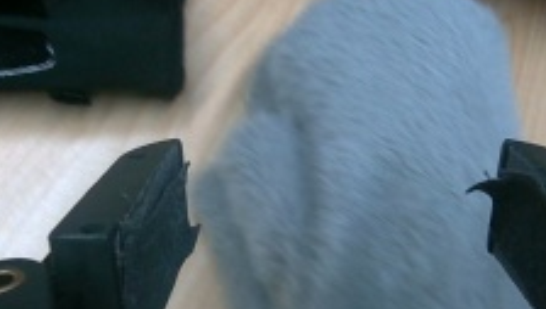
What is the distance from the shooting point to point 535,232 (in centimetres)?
9.0

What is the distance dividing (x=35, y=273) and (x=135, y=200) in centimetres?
1.8

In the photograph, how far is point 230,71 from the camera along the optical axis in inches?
9.35

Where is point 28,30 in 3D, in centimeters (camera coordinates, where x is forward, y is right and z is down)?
(20.5, -9.0, -4.6)

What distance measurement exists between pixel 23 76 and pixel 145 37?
46 mm

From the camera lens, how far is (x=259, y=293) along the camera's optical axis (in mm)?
179

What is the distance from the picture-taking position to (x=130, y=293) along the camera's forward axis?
79 mm

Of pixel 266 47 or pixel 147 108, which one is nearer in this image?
pixel 147 108

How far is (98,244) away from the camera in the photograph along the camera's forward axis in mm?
74

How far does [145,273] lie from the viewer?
0.279 ft

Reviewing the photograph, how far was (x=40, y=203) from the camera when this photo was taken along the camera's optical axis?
19.5 cm

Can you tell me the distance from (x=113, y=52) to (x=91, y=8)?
0.022 meters

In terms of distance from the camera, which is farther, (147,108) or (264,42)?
(264,42)

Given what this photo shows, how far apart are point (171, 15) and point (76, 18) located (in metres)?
0.036

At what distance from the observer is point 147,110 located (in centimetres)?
22.0

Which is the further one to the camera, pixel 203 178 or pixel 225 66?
pixel 225 66

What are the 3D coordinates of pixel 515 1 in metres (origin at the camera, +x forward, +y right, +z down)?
(0.294, 0.136, -0.086)

